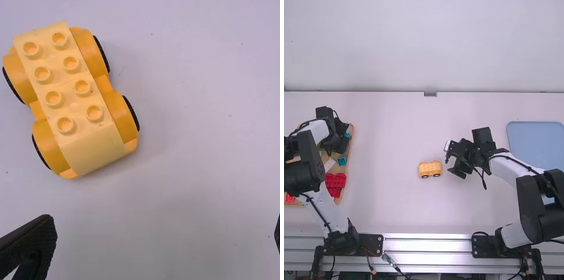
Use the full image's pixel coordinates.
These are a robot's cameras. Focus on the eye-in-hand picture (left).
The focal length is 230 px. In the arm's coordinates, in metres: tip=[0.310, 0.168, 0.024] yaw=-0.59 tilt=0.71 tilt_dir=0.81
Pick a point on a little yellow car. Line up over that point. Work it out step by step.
Little yellow car: pixel (72, 102)
Where the gripper would land: (151, 215)
Error right in the picture ≈ -0.048 m
Error up in the picture ≈ 0.062 m
Picture right, in the arm's axes = (cos(yaw), sin(yaw)) = (cos(-0.59), sin(-0.59)) = (0.831, -0.556)
Picture up, in the arm's axes = (-sin(yaw), cos(yaw)) = (0.556, 0.831)
Move = error right × picture right + error up × picture up = -0.048 × (0.831, -0.556) + 0.062 × (0.556, 0.831) = (-0.005, 0.078) m
New position = tip + move = (0.310, 0.168) + (-0.005, 0.078) = (0.305, 0.246) m
Length of the move = √((-0.005)² + 0.078²) = 0.078 m
Lined up before moving (within 0.02 m)? 0.078 ≥ 0.02, so no
